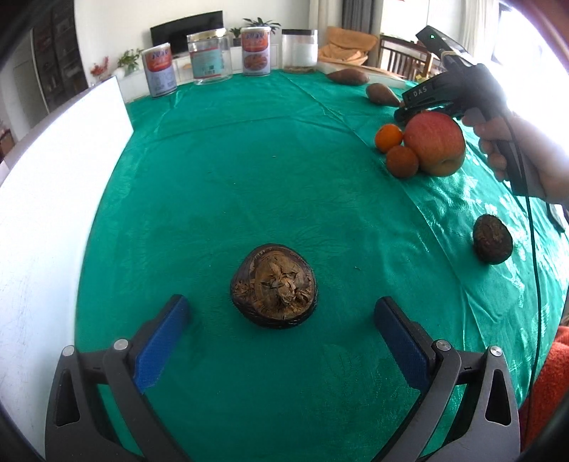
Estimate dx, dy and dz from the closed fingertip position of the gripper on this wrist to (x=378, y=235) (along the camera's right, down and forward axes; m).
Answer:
(0.065, -0.035, 0.008)

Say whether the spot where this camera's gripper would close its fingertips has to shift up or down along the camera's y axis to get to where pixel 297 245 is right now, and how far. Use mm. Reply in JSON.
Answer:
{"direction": "up", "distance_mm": 29}

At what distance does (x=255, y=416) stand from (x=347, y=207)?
5.63 inches

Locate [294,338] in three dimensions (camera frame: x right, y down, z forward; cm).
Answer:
(0.6, 5.2, 10.1)

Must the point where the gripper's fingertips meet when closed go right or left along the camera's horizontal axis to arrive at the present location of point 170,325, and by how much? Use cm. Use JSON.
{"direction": "left", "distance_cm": 5.1}

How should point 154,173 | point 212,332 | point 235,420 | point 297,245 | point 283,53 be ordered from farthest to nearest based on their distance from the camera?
point 283,53, point 154,173, point 297,245, point 212,332, point 235,420

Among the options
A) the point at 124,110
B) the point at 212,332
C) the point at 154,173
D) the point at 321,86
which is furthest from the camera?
the point at 321,86

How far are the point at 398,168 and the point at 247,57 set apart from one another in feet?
1.311

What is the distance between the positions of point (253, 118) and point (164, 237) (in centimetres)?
18.1

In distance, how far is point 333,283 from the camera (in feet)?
0.389

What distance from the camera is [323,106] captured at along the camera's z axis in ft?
0.874

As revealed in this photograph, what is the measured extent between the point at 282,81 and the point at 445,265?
1.321 ft

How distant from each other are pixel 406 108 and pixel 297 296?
27.0 cm

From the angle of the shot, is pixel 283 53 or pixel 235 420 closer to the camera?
pixel 235 420

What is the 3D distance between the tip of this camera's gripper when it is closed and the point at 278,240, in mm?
32

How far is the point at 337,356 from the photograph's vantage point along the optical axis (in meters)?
0.095

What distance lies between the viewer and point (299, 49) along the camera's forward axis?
0.353 metres

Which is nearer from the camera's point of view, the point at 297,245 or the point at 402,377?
the point at 402,377

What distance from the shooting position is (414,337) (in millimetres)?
69

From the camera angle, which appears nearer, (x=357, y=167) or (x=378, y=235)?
(x=378, y=235)

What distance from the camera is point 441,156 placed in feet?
0.480

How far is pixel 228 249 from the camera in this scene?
131mm

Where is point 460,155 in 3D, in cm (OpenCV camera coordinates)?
(16.2, -7.3, 14.1)

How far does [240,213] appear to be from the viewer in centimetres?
14.8

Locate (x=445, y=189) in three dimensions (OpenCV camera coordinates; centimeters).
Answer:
(16.3, -4.6, 17.2)

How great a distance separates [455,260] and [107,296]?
9.68 inches

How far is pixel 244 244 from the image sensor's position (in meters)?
0.134
